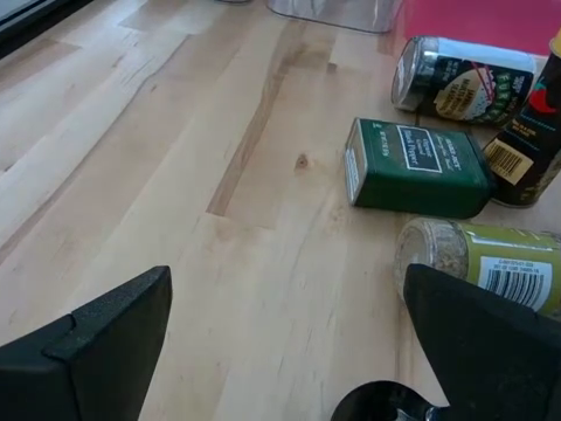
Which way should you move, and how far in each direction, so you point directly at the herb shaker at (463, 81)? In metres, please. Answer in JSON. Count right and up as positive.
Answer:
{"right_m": 0.147, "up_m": 0.053}
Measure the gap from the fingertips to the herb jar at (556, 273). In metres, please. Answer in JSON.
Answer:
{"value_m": 0.143}
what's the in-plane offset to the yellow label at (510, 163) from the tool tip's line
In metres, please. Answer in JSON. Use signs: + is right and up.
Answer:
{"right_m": 0.153, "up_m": 0.004}
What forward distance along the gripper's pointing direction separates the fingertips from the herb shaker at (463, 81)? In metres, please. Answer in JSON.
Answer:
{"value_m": 0.205}
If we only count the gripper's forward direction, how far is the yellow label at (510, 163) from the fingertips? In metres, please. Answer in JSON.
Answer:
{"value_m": 0.141}
